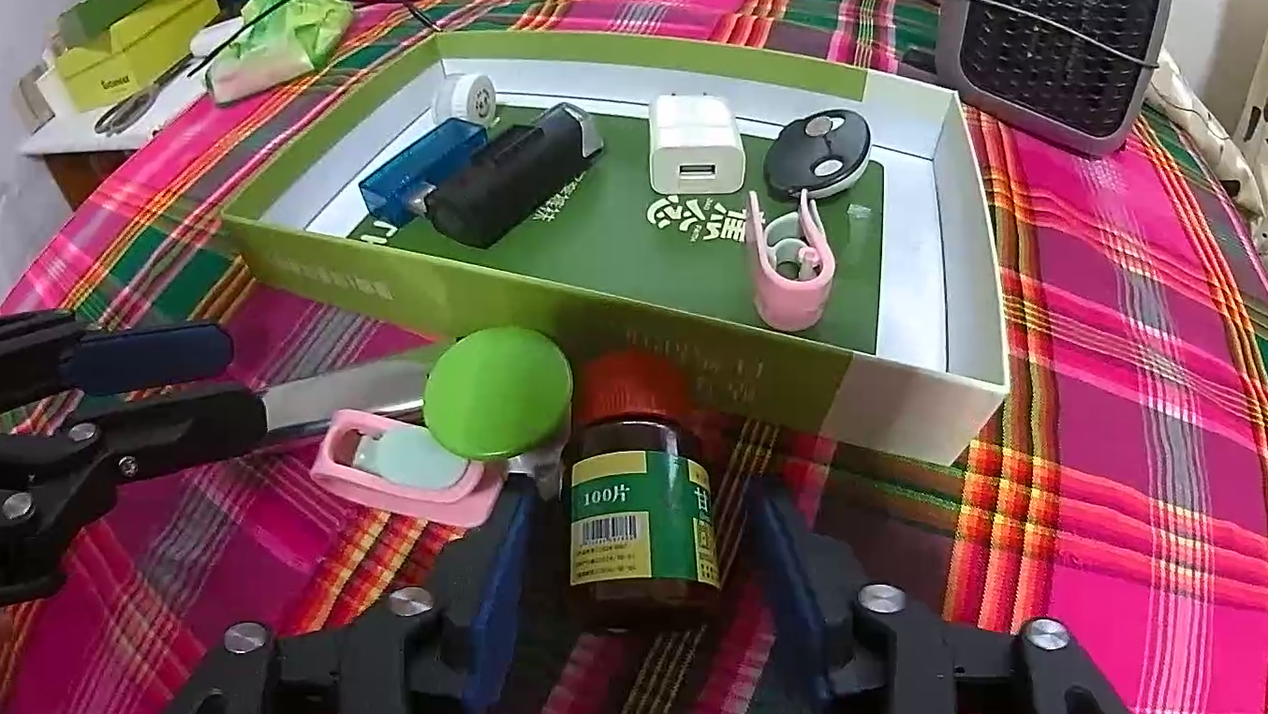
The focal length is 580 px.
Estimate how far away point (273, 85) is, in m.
0.313
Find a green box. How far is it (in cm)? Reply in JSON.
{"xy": [901, 369], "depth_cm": 10.9}
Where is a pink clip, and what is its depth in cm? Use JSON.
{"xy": [791, 305], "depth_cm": 15.0}
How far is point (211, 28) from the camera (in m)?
0.409
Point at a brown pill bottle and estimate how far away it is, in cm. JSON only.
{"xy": [635, 496], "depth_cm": 10.1}
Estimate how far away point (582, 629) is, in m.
0.114
